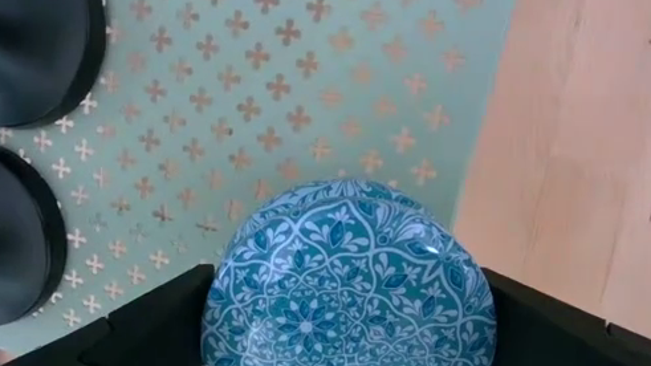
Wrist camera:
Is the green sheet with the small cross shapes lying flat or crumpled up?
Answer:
The green sheet is lying flat.
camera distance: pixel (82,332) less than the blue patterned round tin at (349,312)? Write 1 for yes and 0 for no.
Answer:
1
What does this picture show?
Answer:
A rounded blue object with a white floral pattern sits between dark gripper parts, above a pale green sheet with shiny cross shapes and a light wooden surface.
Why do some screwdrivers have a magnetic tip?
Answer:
A magnetic tip holds a steel screw in place so it is less likely to fall off while being driven.
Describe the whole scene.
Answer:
A pale green sheet printed with small shiny cross shapes lies on a light wooden surface. At the bottom, a blue object with white floral decoration is between two black gripper parts. Two dark round objects are partly visible at the left edge.
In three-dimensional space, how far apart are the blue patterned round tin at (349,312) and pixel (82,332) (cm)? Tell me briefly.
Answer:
Straight line: 4.9 cm.
